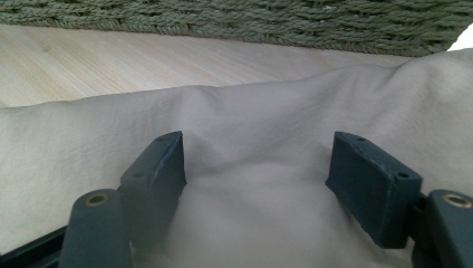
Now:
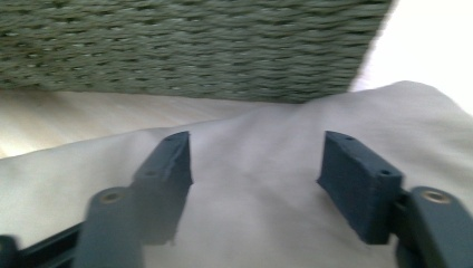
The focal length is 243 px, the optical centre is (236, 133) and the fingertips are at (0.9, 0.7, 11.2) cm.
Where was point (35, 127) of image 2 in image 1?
[42, 77]
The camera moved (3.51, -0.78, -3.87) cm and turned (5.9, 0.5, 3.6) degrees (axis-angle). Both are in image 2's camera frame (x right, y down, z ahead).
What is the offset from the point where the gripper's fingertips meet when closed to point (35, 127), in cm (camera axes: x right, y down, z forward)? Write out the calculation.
Same point in image 1: (42, 77)
Lens distortion: small, but the point shifts too little to triangulate reliably
Depth by eye ≈ 19.7 cm
Right of the camera ≈ -16.5 cm
Down from the camera ≈ -0.5 cm
From the fingertips = (right, down, depth) - fingertips = (-16.5, -0.5, 19.7) - (0.9, 0.7, 11.2) = (-17.4, -1.2, 8.5) cm
Between the fingers? no
